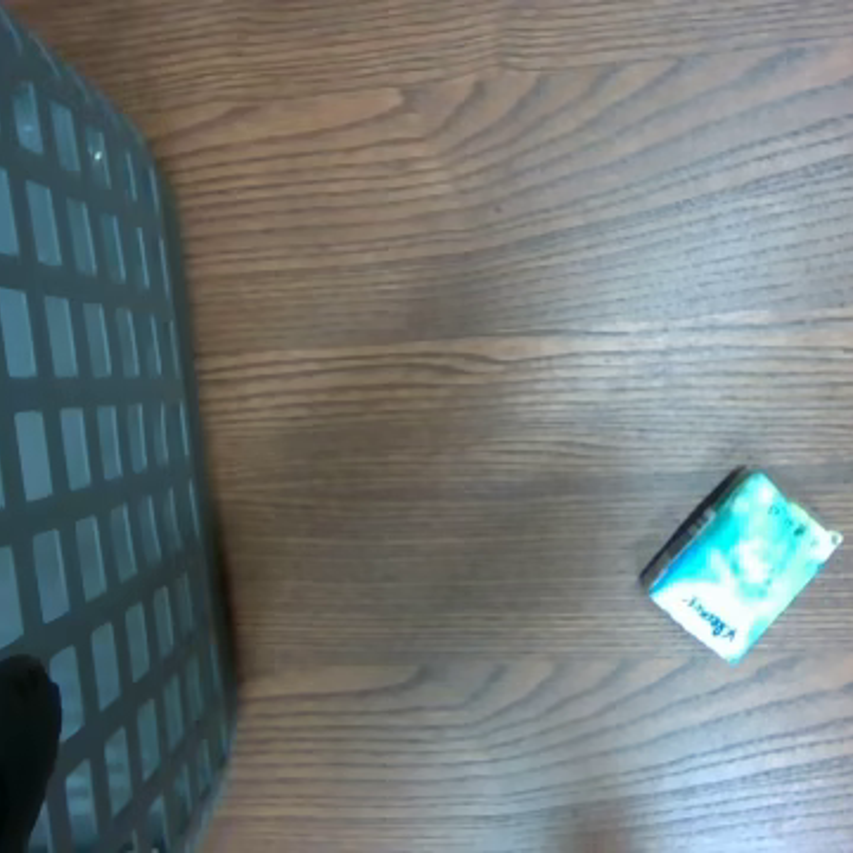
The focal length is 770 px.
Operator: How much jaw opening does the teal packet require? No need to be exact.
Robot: 7 cm.
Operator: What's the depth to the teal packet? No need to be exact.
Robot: 33 cm.
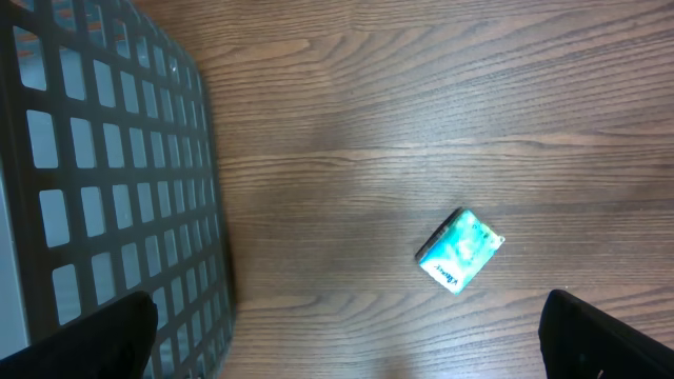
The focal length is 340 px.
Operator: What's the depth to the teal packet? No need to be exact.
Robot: 34 cm.
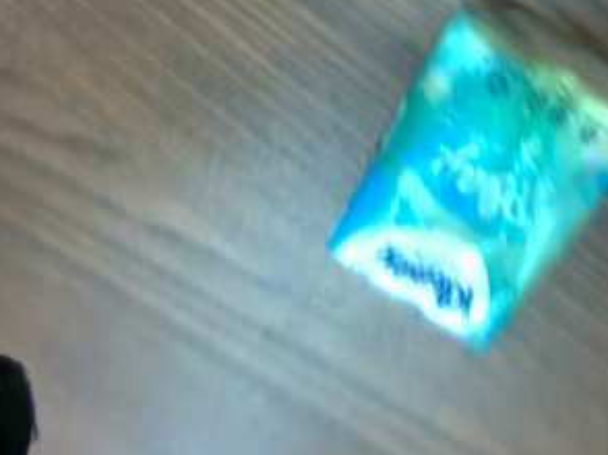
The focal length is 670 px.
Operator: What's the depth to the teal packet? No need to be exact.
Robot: 15 cm.
